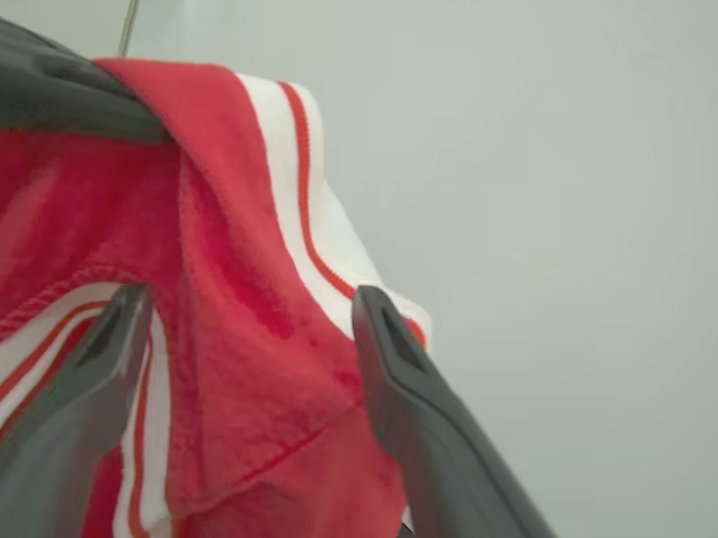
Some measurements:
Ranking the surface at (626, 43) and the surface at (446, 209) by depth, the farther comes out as the surface at (446, 209).
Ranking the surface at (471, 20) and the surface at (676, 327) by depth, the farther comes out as the surface at (471, 20).
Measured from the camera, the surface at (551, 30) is 62.3 cm away.
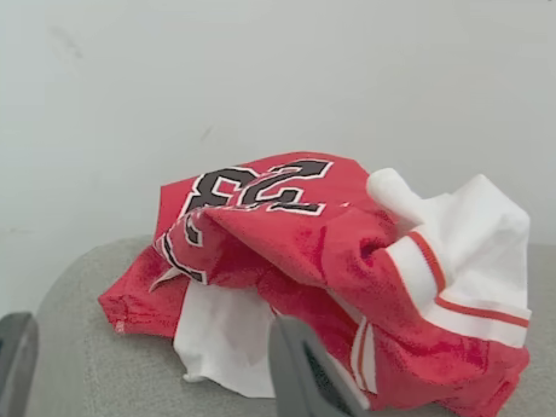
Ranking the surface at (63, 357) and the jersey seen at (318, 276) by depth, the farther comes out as the surface at (63, 357).
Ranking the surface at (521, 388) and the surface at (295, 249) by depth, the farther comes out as the surface at (521, 388).
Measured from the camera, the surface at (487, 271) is 25.0 cm away.
